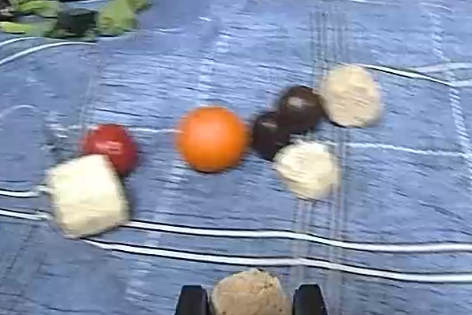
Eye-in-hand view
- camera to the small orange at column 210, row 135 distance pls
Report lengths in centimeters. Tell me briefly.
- Roughly 24.6 centimeters.
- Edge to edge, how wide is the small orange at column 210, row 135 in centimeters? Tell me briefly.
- It's about 3.7 centimeters across.
